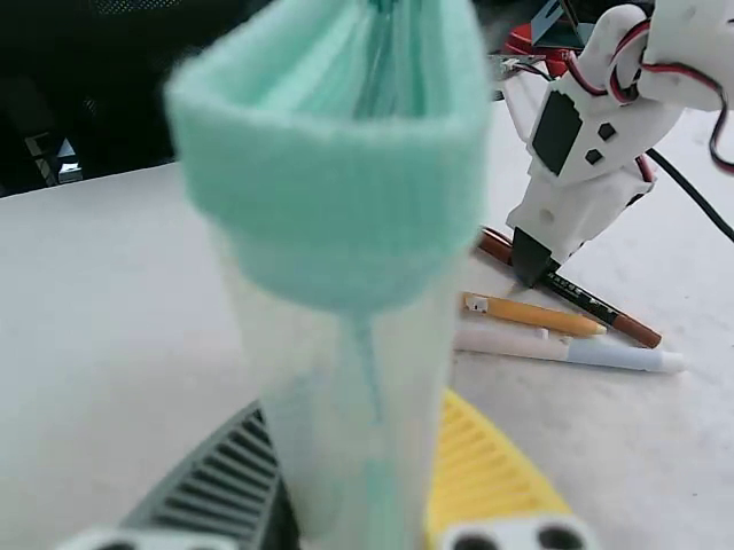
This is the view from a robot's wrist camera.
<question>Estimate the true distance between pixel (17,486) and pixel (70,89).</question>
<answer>Approx. 0.439 m</answer>
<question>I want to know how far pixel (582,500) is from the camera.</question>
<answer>Approx. 0.228 m</answer>
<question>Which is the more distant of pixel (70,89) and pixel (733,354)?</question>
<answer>Pixel (70,89)</answer>
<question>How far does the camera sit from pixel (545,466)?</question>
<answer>Approx. 0.240 m</answer>
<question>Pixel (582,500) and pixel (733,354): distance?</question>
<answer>Approx. 0.133 m</answer>
